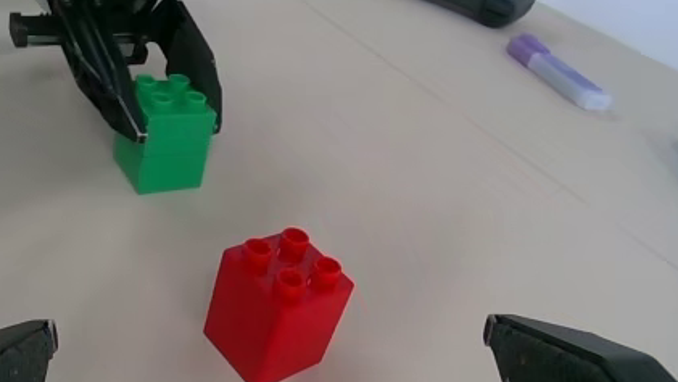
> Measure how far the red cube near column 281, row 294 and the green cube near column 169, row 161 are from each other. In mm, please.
107 mm
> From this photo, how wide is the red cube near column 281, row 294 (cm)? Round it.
5 cm
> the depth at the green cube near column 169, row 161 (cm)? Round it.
27 cm
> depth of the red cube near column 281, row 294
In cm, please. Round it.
19 cm
